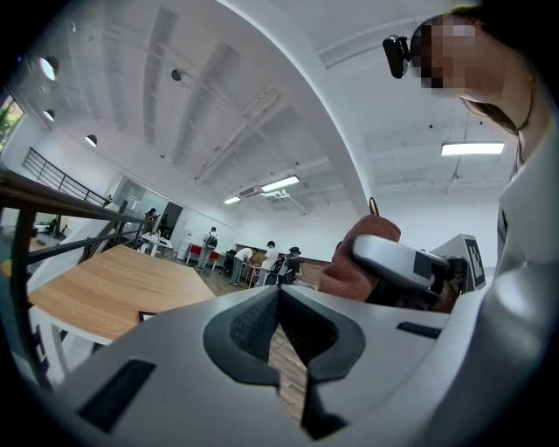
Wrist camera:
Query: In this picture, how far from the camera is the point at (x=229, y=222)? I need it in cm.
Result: 645.8 cm from the camera.
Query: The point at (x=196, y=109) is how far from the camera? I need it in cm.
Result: About 217.8 cm from the camera.
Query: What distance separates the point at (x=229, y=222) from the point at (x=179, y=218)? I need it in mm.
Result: Close to 2757 mm.
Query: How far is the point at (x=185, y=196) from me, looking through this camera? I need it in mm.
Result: 5334 mm or so.
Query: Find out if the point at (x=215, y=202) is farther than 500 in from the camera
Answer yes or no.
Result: No
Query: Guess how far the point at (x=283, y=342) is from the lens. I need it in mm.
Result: I'd estimate 1656 mm.
